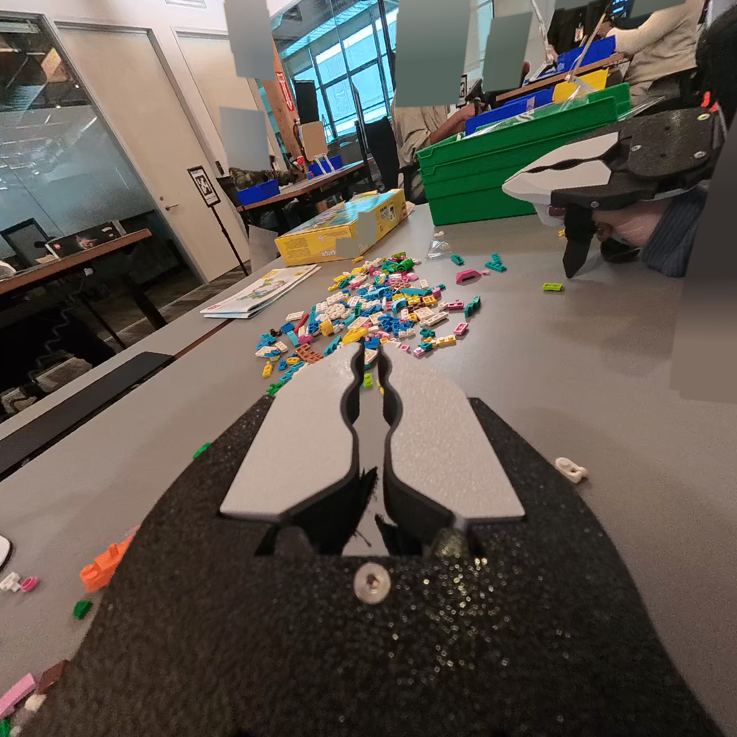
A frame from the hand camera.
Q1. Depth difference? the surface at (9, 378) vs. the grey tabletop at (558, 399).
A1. The surface at (9, 378) is 96.1 cm farther back.

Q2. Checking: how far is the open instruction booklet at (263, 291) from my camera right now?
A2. 55.9 cm.

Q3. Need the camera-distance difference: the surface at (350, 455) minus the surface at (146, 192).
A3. About -326.8 cm.

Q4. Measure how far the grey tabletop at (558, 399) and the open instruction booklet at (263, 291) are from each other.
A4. My estimate is 50.2 cm.

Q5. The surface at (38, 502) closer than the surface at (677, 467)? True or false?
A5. False

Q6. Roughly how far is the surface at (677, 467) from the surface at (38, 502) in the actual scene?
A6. Estimated: 45.1 cm.

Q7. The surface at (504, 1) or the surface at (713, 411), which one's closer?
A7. the surface at (713, 411)

